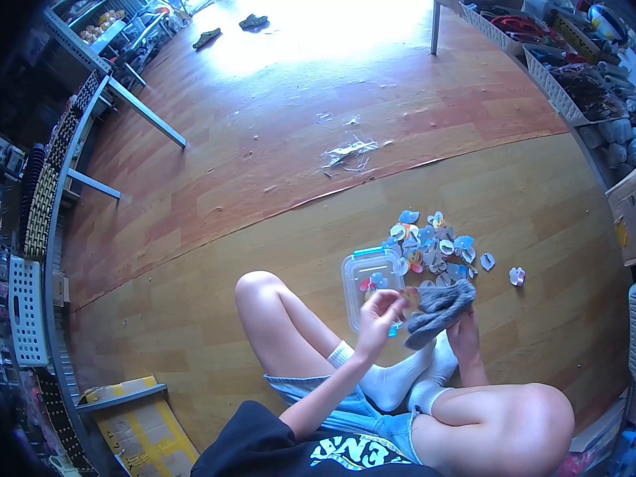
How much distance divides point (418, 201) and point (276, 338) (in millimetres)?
482

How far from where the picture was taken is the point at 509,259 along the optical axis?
1.622 ft

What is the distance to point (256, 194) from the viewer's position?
731 millimetres

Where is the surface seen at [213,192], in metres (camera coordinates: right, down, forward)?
(-0.362, -0.156, 0.779)

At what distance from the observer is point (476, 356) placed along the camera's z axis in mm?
331

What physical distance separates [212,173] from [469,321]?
873 mm

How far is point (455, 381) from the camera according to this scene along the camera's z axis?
0.443 m

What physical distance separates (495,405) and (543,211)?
62.6 cm

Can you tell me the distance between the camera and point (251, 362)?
622 millimetres

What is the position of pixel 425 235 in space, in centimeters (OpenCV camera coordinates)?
(26.3, -0.7, 56.1)

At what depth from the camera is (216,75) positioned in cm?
96.6

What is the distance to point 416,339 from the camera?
39.4 centimetres

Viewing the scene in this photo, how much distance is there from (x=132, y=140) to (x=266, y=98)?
3.072 feet

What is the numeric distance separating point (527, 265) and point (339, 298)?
0.530 m

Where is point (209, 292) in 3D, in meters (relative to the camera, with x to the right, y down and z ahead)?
(-0.341, 0.166, 0.695)

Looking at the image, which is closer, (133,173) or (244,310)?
(244,310)

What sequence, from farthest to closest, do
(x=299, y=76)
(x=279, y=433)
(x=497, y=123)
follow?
(x=299, y=76)
(x=497, y=123)
(x=279, y=433)

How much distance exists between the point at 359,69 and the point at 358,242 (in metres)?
0.676

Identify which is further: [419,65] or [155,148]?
[155,148]

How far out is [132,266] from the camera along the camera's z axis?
820 millimetres

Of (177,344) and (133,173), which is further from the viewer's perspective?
(133,173)

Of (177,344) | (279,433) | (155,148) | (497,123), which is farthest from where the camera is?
(155,148)

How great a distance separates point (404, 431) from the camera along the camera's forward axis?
1.017ft
